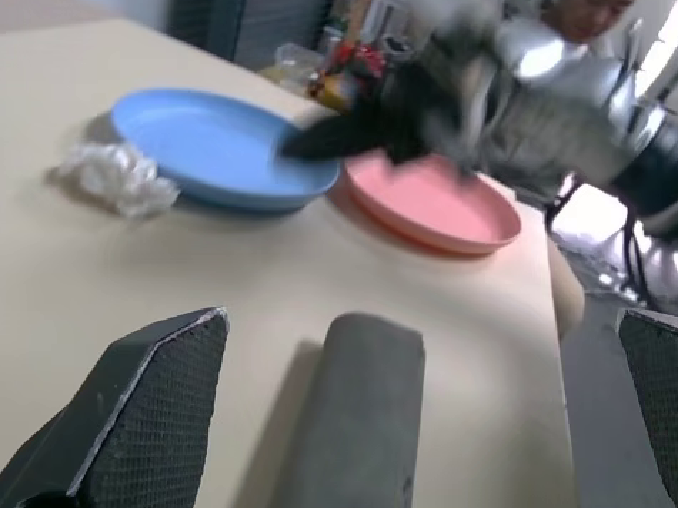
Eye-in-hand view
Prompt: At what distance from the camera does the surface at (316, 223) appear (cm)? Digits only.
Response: 47.0

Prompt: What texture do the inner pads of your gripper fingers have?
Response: A fine grid-like texture

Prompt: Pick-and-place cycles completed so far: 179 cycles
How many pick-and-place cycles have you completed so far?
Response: 179 cycles

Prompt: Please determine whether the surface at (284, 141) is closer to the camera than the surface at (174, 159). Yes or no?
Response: Yes.

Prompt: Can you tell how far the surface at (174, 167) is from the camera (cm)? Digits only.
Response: 45.3

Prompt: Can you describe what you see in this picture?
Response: A pale tabletop holds a blue plate, a pink plate, a crumpled white item and a grey block-like object, with a blurry robot arm reaching over the plates and gripper fingers in the foreground.

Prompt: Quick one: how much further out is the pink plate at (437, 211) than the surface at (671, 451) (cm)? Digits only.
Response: 49.0

